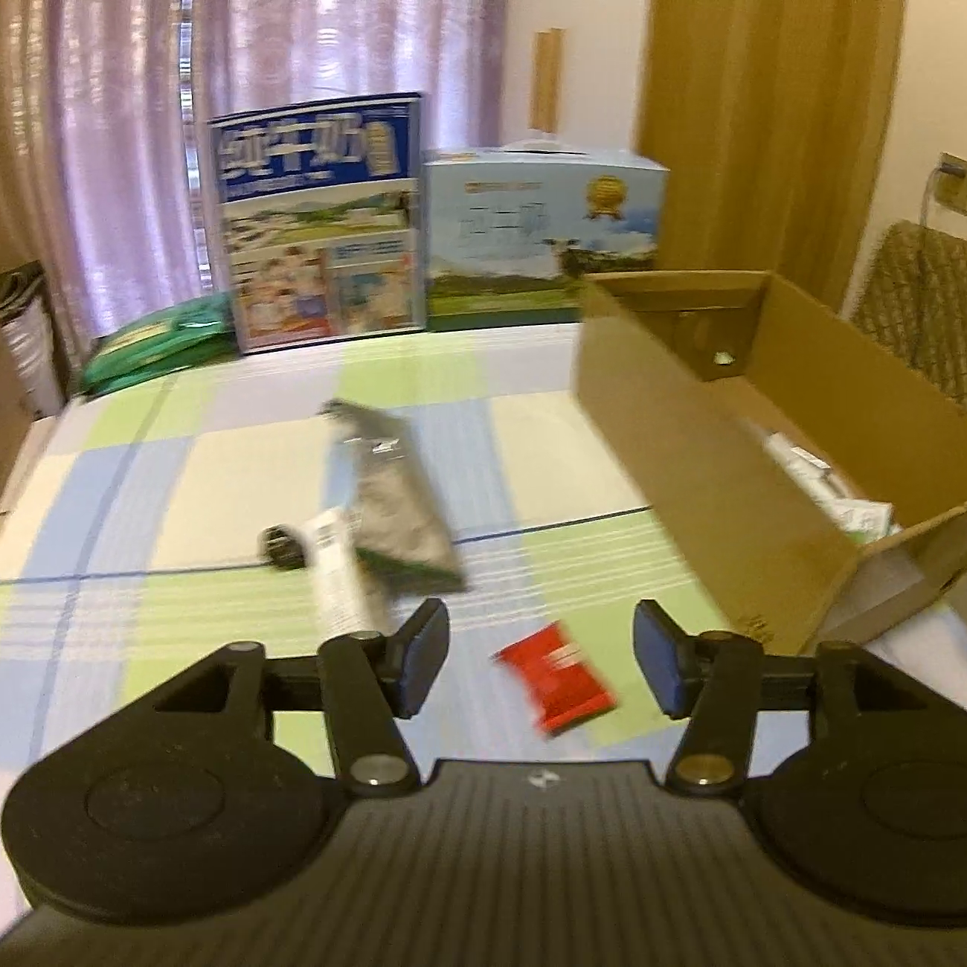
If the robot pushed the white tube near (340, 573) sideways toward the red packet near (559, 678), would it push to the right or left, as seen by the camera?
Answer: right
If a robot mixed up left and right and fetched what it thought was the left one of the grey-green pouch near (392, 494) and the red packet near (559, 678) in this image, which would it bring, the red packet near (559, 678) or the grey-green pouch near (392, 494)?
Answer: the red packet
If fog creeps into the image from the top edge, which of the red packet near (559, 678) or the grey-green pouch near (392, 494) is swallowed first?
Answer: the grey-green pouch
